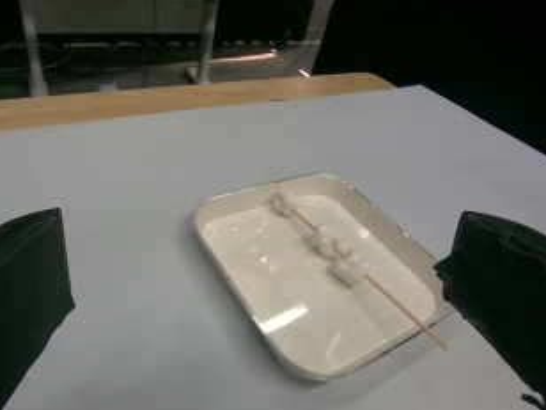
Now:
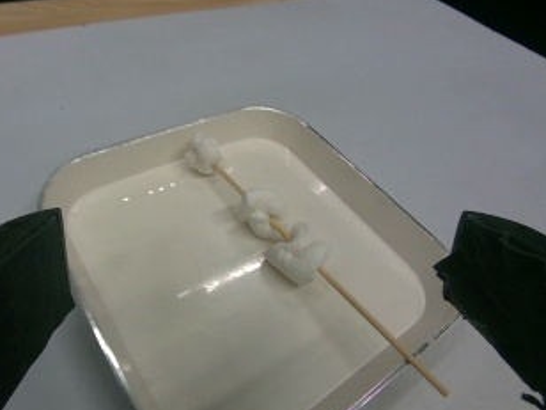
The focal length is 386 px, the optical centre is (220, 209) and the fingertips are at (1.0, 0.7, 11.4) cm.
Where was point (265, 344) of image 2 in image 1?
[332, 320]
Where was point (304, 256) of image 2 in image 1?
[356, 267]
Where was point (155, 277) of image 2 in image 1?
[260, 276]
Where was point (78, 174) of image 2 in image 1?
[212, 208]
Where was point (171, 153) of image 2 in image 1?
[263, 200]
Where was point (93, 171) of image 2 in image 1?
[219, 207]
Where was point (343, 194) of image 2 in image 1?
[379, 236]
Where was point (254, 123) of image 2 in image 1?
[317, 184]
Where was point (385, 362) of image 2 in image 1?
[408, 333]
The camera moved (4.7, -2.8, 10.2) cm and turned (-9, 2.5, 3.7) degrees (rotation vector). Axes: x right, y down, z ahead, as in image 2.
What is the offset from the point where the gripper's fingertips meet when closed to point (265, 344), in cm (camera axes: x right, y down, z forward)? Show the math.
Match in image 1: (332, 320)
Lens distortion: small
Without the rotation = (332, 320) rotated by (9, -2.5, -3.7) degrees = (316, 249)
Disparity in y = 249 - 344 = -95 px
Pixels from centre = 249 - 209 = 40 px
Depth = (focal length * move down - pixels from centre * move ahead) / disparity = (386 * (-2.8) - 40 * 10.2) / (-95) = (-1080.8 - 408) / (-95) = -1488.8 / (-95) = 15.7 cm
Right of the camera = (x - centre x) * depth / focal length = (265 - 220) * 15.7 / 386 = 1.8 cm
Down from the camera = (y - centre y) * depth / focal length = (344 - 209) * 15.7 / 386 = 5.5 cm
Offset = (right, down, depth) - fingertips = (1.8, 5.5, 15.7) - (1.0, 0.7, 11.4) = (0.8, 4.8, 4.3) cm
Between the fingers? no
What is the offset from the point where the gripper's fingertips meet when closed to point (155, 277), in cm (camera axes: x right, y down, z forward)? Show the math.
Match in image 1: (260, 276)
Lens distortion: small
Without the rotation = (260, 276) rotated by (9, -2.5, -3.7) degrees = (245, 212)
Disparity in x = 245 - 155 = 90 px
Pixels from centre = 245 - 220 = 25 px
Depth = (focal length * move right - pixels from centre * move ahead) / disparity = (386 * 4.7 - 25 * 10.2) / 90 = (1814.2 - 255) / 90 = 1559.2 / 90 = 17.3 cm
Right of the camera = (x - centre x) * depth / focal length = (155 - 220) * 17.3 / 386 = -2.9 cm
Down from the camera = (y - centre y) * depth / focal length = (277 - 209) * 17.3 / 386 = 3.0 cm
Offset = (right, down, depth) - fingertips = (-2.9, 3.0, 17.3) - (1.0, 0.7, 11.4) = (-3.9, 2.3, 5.9) cm
Between the fingers? no
